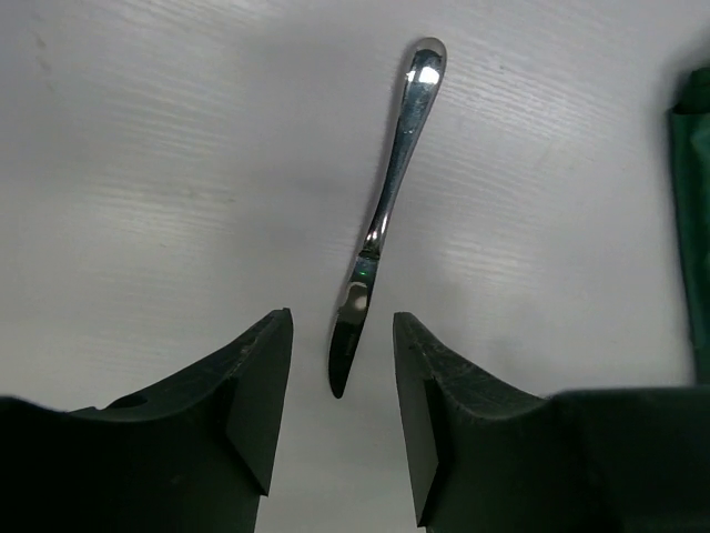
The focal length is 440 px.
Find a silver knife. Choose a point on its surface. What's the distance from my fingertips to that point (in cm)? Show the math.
Where the fingertips would meet: pixel (341, 320), depth ≈ 14.9 cm
Silver knife: pixel (425, 66), depth ≈ 18.2 cm
Ahead = object depth − fingertip depth = 18.2 − 14.9 = 3.3 cm
Right of the fingertips ≈ 3.4 cm
Down from the fingertips ≈ -10.3 cm
Distance = √(ahead² + right² + down²) = √(3.3² + 3.4² + (-10.3)²) = 11.3 cm
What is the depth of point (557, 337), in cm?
26.3
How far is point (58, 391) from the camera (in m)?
0.226
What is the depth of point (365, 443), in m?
0.277
